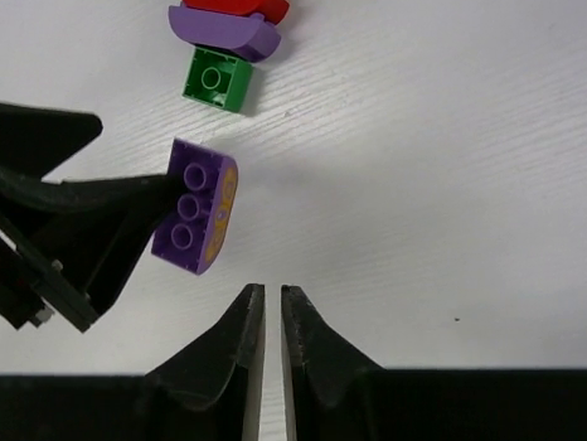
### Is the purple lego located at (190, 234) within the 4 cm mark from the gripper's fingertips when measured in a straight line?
No.

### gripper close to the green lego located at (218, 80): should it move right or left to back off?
Right.

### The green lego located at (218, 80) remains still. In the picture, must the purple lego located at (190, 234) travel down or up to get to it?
Up.

